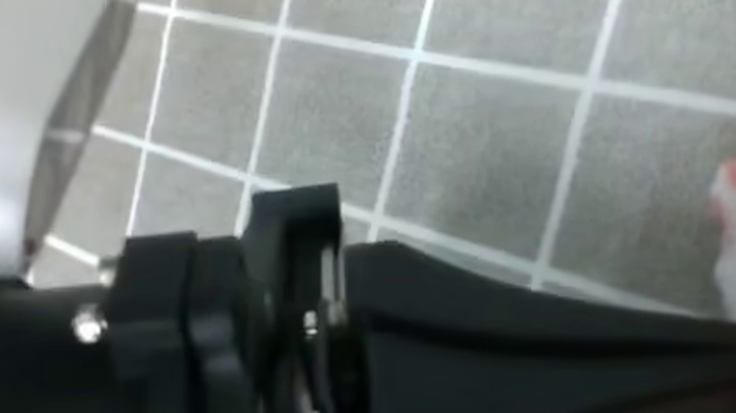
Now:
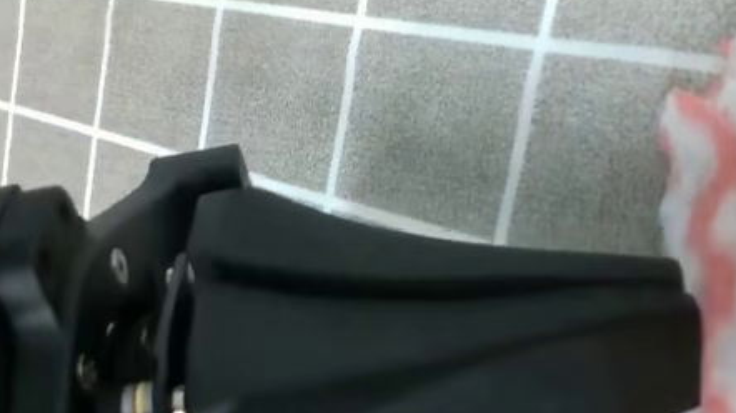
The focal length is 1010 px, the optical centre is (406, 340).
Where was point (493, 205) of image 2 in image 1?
[538, 229]
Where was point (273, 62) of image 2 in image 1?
[329, 88]
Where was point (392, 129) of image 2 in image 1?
[442, 155]
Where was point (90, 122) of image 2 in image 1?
[141, 135]
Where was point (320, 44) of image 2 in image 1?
[376, 73]
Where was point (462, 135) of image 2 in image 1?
[510, 164]
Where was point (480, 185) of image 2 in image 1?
[526, 211]
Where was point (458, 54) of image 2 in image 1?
[511, 89]
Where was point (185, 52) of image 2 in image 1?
[241, 74]
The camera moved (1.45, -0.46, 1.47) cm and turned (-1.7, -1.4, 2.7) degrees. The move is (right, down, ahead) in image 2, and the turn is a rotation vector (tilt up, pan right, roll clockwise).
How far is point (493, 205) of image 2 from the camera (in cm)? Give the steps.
Match in image 1: (538, 229)
Lens distortion: small
With the camera's turn undone = (538, 229) rotated by (1.7, 1.4, -2.7) degrees = (558, 191)
Disparity in x = 558 - 493 = 65 px
Pixels from centre = 558 - 406 = 152 px
Depth = (focal length · move right - pixels from centre · move ahead) / disparity = (1010 · 1.45 - 152 · 1.47) / 65 = (1464.5 - 223.44) / 65 = 1241.06 / 65 = 19.1 cm
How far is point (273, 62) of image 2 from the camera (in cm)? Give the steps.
Match in image 1: (329, 88)
Lens distortion: small
With the camera's turn undone = (329, 88) rotated by (1.7, 1.4, -2.7) degrees = (341, 60)
Disparity in x = 341 - 273 = 68 px
Pixels from centre = 341 - 406 = -65 px
Depth = (focal length · move right - pixels from centre · move ahead) / disparity = (1010 · 1.45 - (-65) · 1.47) / 68 = (1464.5 - (-95.55)) / 68 = 1560.05 / 68 = 22.9 cm
